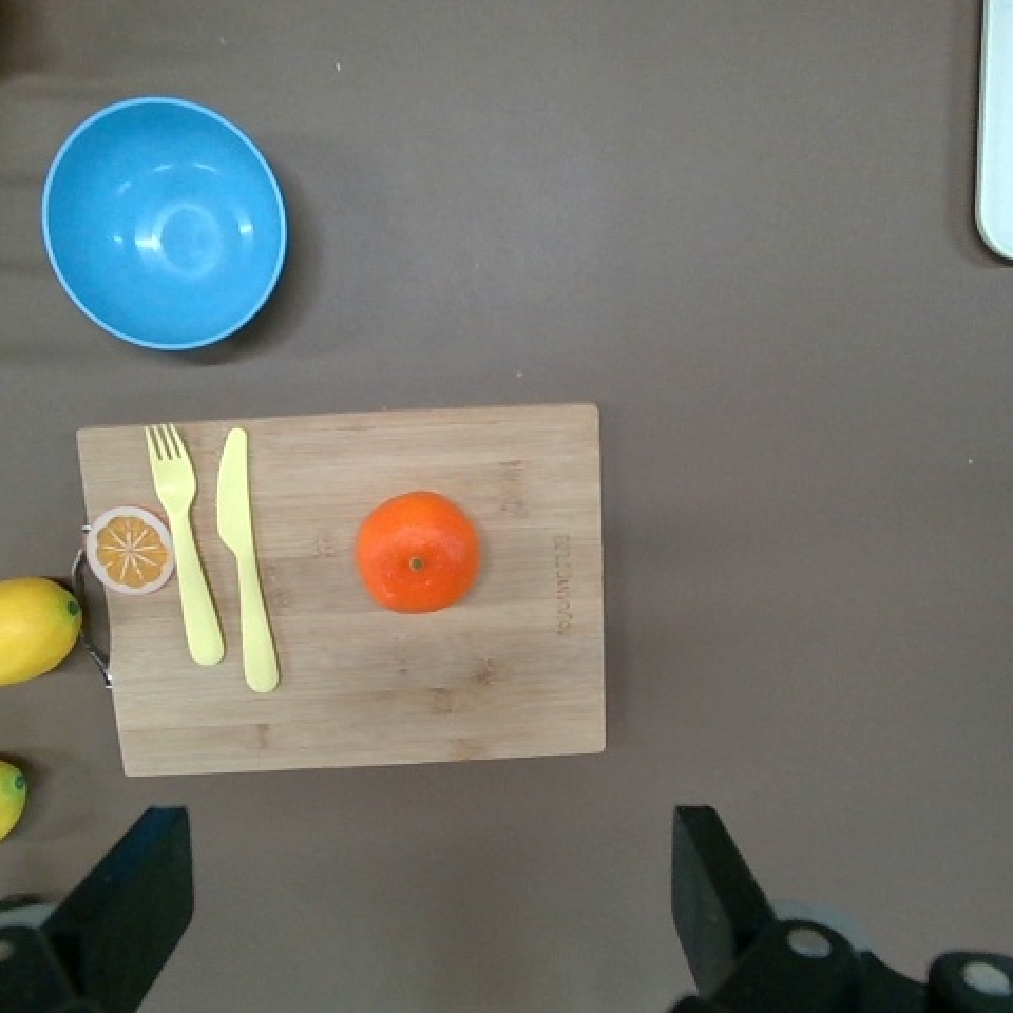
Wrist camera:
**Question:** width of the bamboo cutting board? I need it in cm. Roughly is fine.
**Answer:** 32

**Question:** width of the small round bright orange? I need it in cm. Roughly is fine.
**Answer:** 7

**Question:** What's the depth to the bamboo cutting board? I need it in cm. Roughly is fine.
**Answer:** 55

